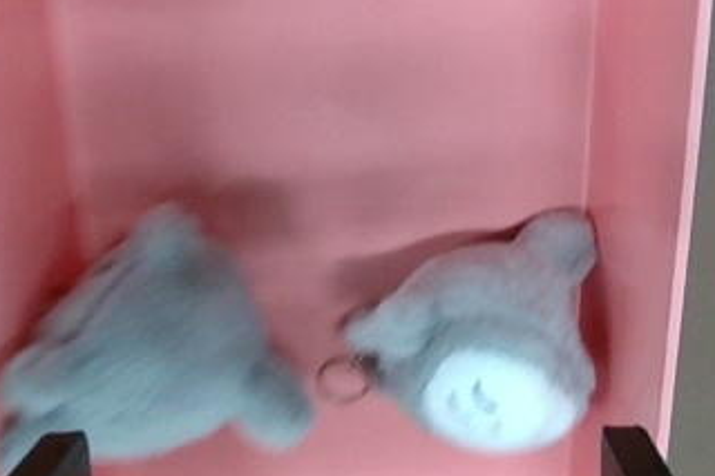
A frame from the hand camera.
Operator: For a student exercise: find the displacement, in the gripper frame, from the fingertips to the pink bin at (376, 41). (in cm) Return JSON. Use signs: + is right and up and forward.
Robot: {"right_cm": 0.2, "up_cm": 7.3, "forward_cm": 19.5}
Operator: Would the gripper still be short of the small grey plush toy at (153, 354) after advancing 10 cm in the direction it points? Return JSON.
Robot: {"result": true}
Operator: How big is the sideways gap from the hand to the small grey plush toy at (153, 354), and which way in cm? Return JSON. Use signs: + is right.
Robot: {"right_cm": -8.0}
